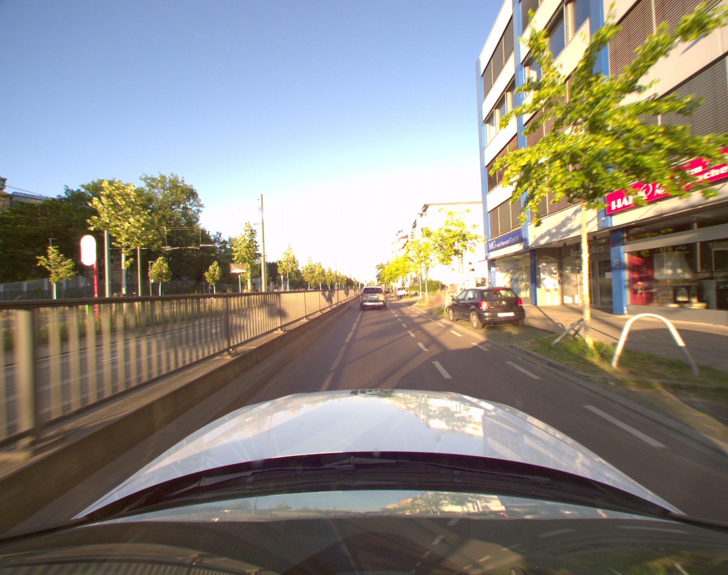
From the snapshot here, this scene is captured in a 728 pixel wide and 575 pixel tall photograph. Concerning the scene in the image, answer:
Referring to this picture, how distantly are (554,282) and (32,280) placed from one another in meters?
61.2

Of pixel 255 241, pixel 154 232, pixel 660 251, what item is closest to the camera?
pixel 660 251

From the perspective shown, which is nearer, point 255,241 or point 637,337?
point 637,337

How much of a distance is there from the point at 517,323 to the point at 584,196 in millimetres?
5055

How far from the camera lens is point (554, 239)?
12.6 m

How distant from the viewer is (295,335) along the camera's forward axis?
24.4 ft

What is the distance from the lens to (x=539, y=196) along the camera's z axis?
179 inches

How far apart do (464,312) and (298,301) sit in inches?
244

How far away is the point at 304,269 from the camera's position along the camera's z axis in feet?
131

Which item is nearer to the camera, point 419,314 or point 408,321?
point 408,321

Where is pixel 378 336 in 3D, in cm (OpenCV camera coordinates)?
(28, 157, 853)

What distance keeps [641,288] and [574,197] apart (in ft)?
22.7

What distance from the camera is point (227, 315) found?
4.42 metres

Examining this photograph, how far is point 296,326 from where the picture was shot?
25.0 ft

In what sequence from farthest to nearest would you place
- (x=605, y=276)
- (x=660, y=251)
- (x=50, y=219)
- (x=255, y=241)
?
1. (x=50, y=219)
2. (x=255, y=241)
3. (x=605, y=276)
4. (x=660, y=251)

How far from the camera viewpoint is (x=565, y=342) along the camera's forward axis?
19.3 ft

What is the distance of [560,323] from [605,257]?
568cm

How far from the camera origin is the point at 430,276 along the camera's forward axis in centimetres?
4202

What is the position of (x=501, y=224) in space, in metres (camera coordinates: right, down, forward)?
(8.73, -4.02, 18.01)

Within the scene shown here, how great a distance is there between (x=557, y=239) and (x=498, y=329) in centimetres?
639

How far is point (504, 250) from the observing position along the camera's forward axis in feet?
57.5

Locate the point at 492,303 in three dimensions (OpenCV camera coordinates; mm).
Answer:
(3788, 527, 8385)
